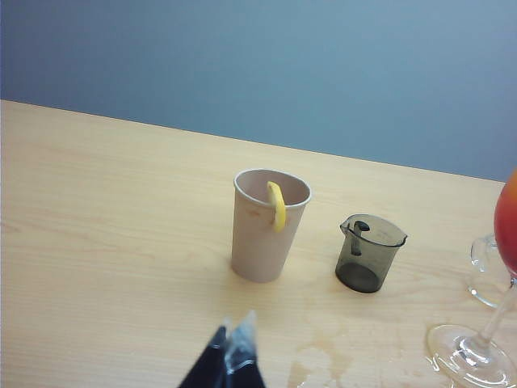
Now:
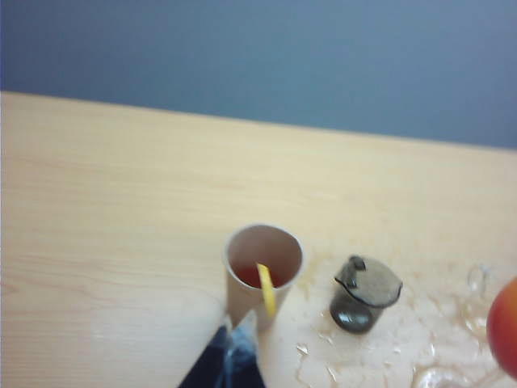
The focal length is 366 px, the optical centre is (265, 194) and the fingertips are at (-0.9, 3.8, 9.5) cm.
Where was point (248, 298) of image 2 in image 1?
[257, 221]
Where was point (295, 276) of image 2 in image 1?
[304, 201]
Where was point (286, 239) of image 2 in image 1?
[292, 180]
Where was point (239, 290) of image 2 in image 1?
[249, 213]
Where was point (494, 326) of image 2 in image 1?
[500, 223]
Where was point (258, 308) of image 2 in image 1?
[266, 241]
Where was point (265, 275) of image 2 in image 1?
[277, 191]
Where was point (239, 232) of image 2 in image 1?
[249, 172]
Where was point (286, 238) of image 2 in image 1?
[292, 179]
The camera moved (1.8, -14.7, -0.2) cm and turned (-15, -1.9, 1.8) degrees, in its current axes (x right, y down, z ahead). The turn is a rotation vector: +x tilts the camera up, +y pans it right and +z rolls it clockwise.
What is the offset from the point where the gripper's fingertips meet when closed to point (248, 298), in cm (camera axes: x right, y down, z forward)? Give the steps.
Match in image 1: (257, 221)
Lens distortion: small
Without the rotation = (257, 221) rotated by (15, 1.9, -1.8) degrees = (269, 124)
Disparity in y = 124 - 298 = -174 px
Pixels from centre = 124 - 194 = -70 px
Depth = (focal length × move down - pixels from centre × move ahead) / disparity = (366 × (-14.7) - (-70) × (-0.2)) / (-174) = (-5380.2 - 14) / (-174) = -5394.2 / (-174) = 31.0 cm
Right of the camera = (x - centre x) × depth / focal length = (248 - 265) × 31.0 / 366 = -1.4 cm
Down from the camera = (y - centre y) × depth / focal length = (298 - 194) × 31.0 / 366 = 8.8 cm
Offset = (right, down, depth) - fingertips = (-1.4, 8.8, 31.0) - (-0.9, 3.8, 9.5) = (-0.5, 5.0, 21.5) cm
Between the fingers? no
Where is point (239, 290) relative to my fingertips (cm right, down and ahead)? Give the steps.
Match in image 1: (249, 213)
Lens distortion: small
Without the rotation = (249, 213) rotated by (15, 1.9, -1.8) degrees = (260, 116)
Disparity in y = 116 - 290 = -174 px
Pixels from centre = 116 - 194 = -78 px
Depth = (focal length × move down - pixels from centre × move ahead) / disparity = (366 × (-14.7) - (-78) × (-0.2)) / (-174) = (-5380.2 - 15.6) / (-174) = -5395.8 / (-174) = 31.0 cm
Right of the camera = (x - centre x) × depth / focal length = (239 - 265) × 31.0 / 366 = -2.2 cm
Down from the camera = (y - centre y) × depth / focal length = (290 - 194) × 31.0 / 366 = 8.1 cm
Offset = (right, down, depth) - fingertips = (-2.2, 8.1, 31.0) - (-0.9, 3.8, 9.5) = (-1.3, 4.3, 21.5) cm
Between the fingers? no
